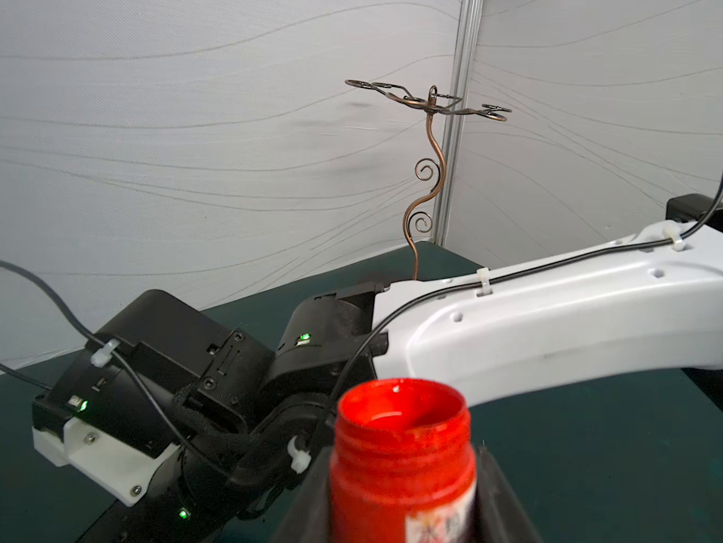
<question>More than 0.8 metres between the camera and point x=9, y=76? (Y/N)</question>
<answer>N</answer>
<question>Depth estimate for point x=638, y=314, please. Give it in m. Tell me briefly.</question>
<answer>In this image, the depth of point x=638, y=314 is roughly 0.132 metres.</answer>
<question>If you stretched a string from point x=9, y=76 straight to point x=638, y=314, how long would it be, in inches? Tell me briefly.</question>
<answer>The vector from point x=9, y=76 to point x=638, y=314 has a length of 22.8 inches.</answer>
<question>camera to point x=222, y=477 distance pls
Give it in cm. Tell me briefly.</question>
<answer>Point x=222, y=477 is at a depth of 17.3 centimetres.</answer>
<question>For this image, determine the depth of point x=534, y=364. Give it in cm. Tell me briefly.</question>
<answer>The z-distance from the camera to point x=534, y=364 is 14.4 centimetres.</answer>
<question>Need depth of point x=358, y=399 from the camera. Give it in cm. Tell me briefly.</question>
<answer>From the lens, point x=358, y=399 is about 8.4 centimetres away.</answer>
